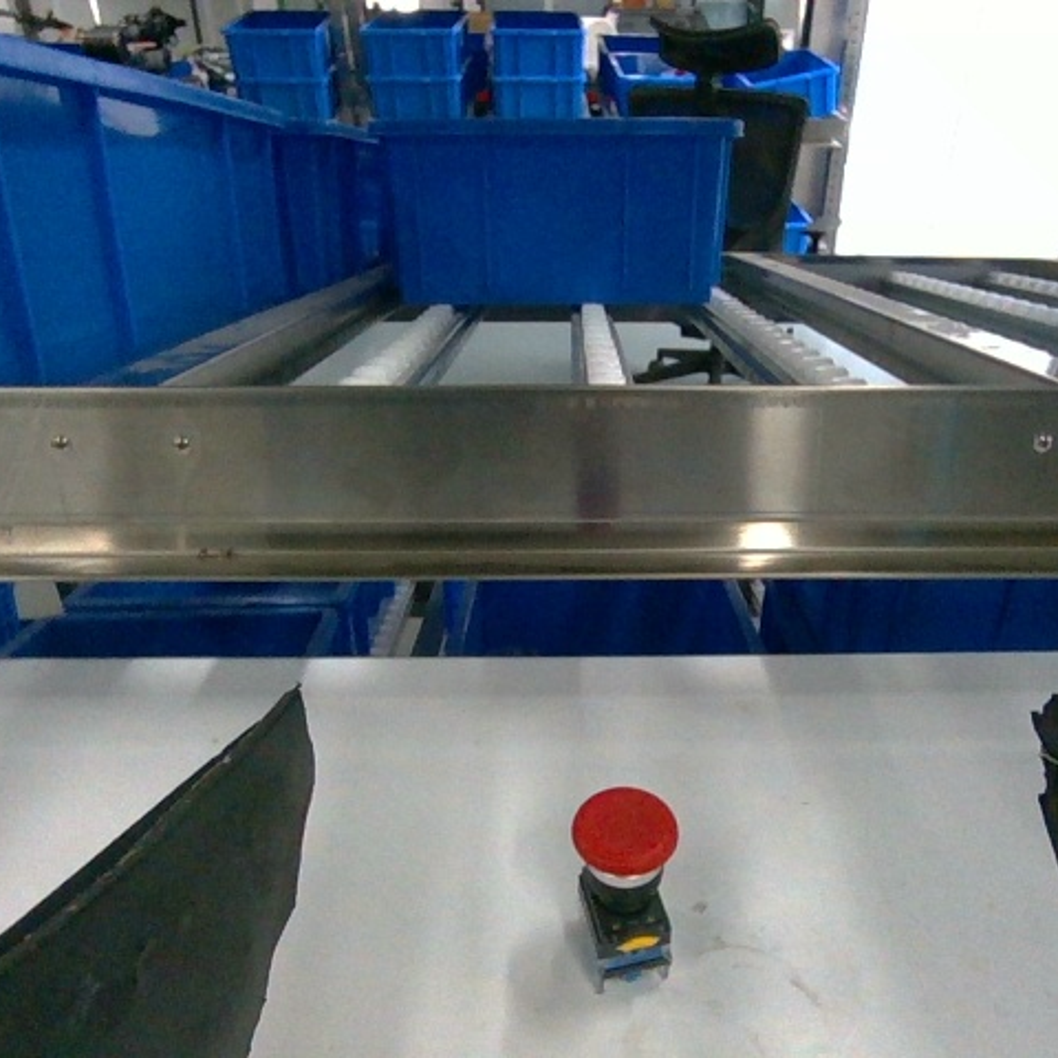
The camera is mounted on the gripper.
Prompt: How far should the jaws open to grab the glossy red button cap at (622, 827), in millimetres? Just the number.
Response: 37

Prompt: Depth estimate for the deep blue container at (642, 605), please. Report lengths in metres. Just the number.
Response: 1.209

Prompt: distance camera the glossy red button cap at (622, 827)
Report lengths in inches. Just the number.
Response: 12.5

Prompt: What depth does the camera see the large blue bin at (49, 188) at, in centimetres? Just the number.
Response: 45.2

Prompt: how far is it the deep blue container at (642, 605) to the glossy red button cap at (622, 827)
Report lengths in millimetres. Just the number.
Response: 895

